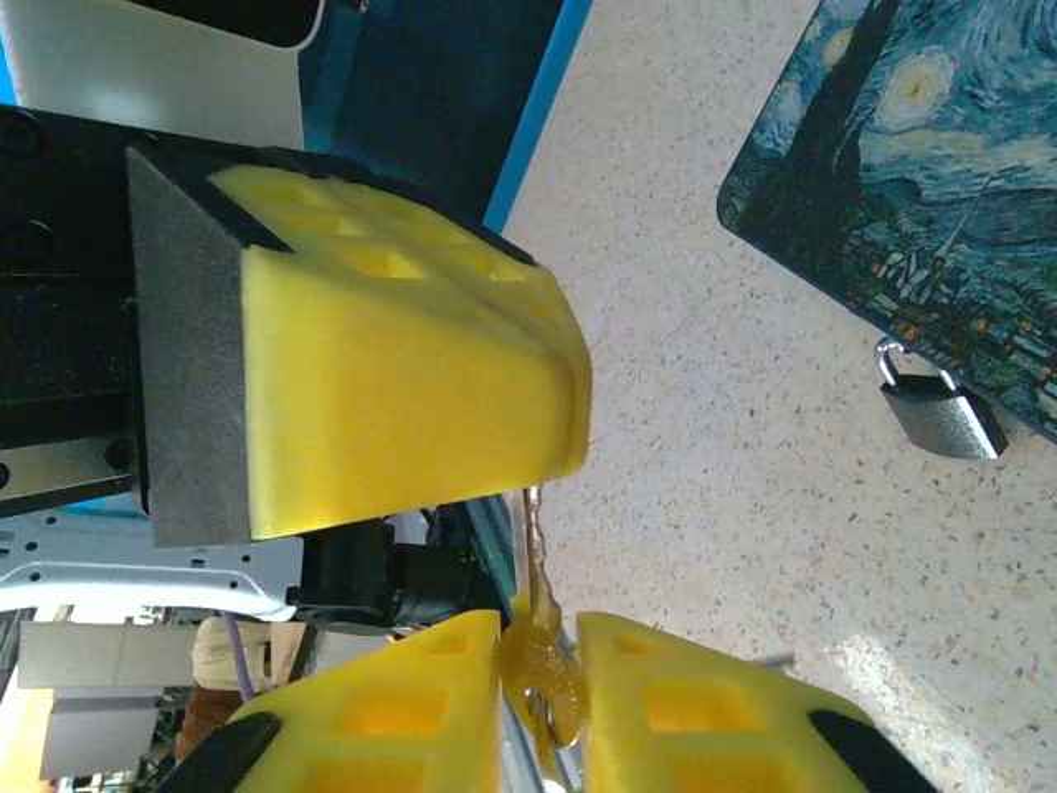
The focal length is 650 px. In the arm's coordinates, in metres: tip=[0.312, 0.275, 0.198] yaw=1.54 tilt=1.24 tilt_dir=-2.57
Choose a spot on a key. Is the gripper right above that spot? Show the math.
Key: at (545, 669)
Spot straight below the gripper: (540, 643)
Offset right in the image ≈ 0.001 m
Offset up in the image ≈ -0.003 m
Image right, in the arm's axes = (cos(yaw), sin(yaw)) = (cos(1.54), sin(1.54)) = (0.031, 1.000)
Image up, in the arm's axes = (-sin(yaw), cos(yaw)) = (-1.000, 0.031)
Move = offset right × image right + offset up × image up = 0.001 × (0.031, 1.000) + (-0.003) × (-1.000, 0.031) = (0.003, 0.001) m
Target = tip + move = (0.312, 0.275) + (0.003, 0.001) = (0.315, 0.276) m
Distance to move = √(0.003² + 0.001²) = 0.003 m
Lined up (within 0.02 m)? 0.003 < 0.02, so yes
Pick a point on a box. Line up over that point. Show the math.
Box: at (927, 180)
Spot straight below the gripper: (540, 643)
Offset right in the image ≈ 0.024 m
Offset up in the image ≈ 0.121 m
Image right, in the arm's axes = (cos(yaw), sin(yaw)) = (cos(1.54), sin(1.54)) = (0.031, 1.000)
Image up, in the arm's axes = (-sin(yaw), cos(yaw)) = (-1.000, 0.031)
Move = offset right × image right + offset up × image up = 0.024 × (0.031, 1.000) + 0.121 × (-1.000, 0.031) = (-0.120, 0.028) m
Target = tip + move = (0.312, 0.275) + (-0.120, 0.028) = (0.192, 0.303) m
Distance to move = √((-0.120)² + 0.028²) = 0.123 m
Lined up before the move (within 0.02 m)? 0.123 ≥ 0.02, so no
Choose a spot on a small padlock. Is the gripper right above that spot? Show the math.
Small padlock: at (940, 418)
Spot straight below the gripper: (540, 643)
Offset right in the image ≈ -0.014 m, after correcting for the viewing angle (in raw pixels, the point is right of the landing spot)
Offset up in the image ≈ 0.076 m
Image right, in the arm's axes = (cos(yaw), sin(yaw)) = (cos(1.54), sin(1.54)) = (0.031, 1.000)
Image up, in the arm's axes = (-sin(yaw), cos(yaw)) = (-1.000, 0.031)
Move = offset right × image right + offset up × image up = -0.014 × (0.031, 1.000) + 0.076 × (-1.000, 0.031) = (-0.076, -0.012) m
Target = tip + move = (0.312, 0.275) + (-0.076, -0.012) = (0.236, 0.263) m
Distance to move = √((-0.076)² + (-0.012)²) = 0.077 m
Lined up (within 0.02 m)? 0.077 ≥ 0.02, so no
